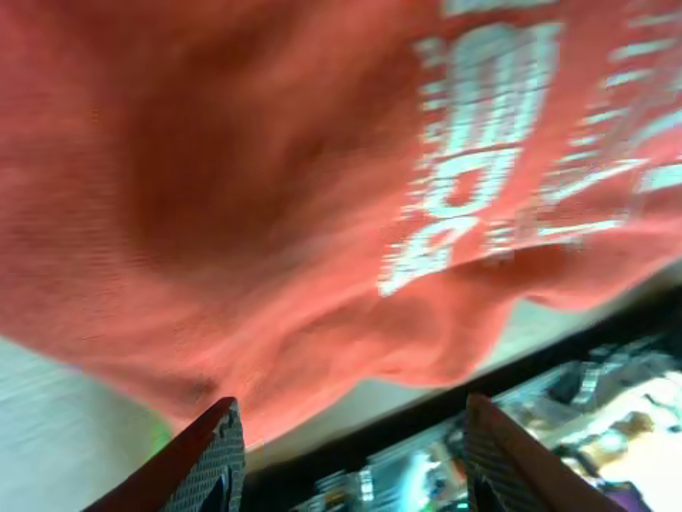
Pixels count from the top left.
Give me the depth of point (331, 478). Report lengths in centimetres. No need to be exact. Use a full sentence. The distance from the camera to point (331, 478) is 34 centimetres.
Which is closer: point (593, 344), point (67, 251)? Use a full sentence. For point (593, 344) versus point (67, 251), closer to the camera is point (67, 251).
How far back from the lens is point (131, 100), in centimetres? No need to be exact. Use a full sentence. The camera sees point (131, 100) at a depth of 9 centimetres.
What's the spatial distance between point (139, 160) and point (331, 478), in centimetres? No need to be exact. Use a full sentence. The distance from point (139, 160) to point (331, 478) is 31 centimetres.
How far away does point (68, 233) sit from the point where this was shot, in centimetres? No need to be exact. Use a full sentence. In this image, the depth of point (68, 233) is roughly 10 centimetres.
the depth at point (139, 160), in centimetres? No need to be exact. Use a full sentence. Seen from the camera, point (139, 160) lies at a depth of 10 centimetres.
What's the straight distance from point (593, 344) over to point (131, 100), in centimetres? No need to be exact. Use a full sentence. Between point (593, 344) and point (131, 100), the distance is 44 centimetres.
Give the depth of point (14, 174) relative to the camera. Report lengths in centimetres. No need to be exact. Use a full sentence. Point (14, 174) is at a depth of 9 centimetres.
